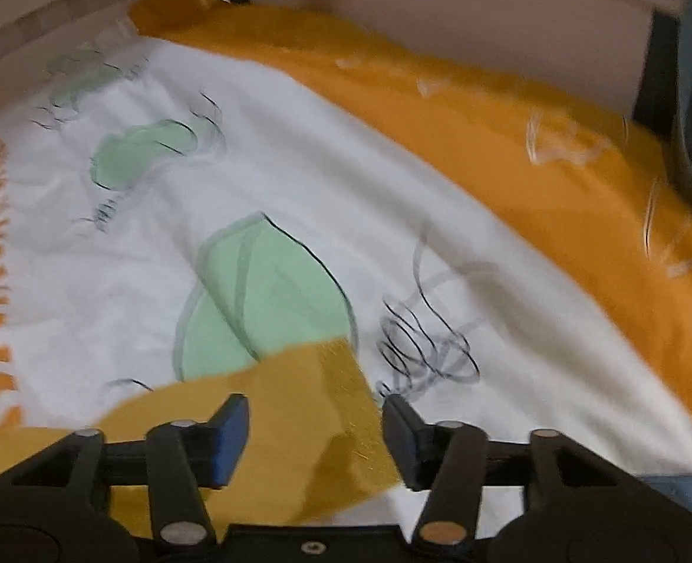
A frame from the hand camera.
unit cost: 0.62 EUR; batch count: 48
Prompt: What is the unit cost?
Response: The unit cost is 0.62 EUR.

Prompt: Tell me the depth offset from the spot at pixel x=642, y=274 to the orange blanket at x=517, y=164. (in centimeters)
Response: Roughly 5.0 centimeters

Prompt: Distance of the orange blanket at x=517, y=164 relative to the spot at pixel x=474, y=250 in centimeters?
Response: Roughly 6.7 centimeters

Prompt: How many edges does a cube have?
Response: Twelve edges.

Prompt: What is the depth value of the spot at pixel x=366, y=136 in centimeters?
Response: Roughly 28.0 centimeters

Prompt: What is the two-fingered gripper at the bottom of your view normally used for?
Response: Grasping and holding objects.

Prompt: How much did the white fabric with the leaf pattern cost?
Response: I can't tell what it cost from the photo.

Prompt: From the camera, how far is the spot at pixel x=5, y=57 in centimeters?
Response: Roughly 65.2 centimeters

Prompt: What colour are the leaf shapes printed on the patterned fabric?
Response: The leaf shapes are pale green.

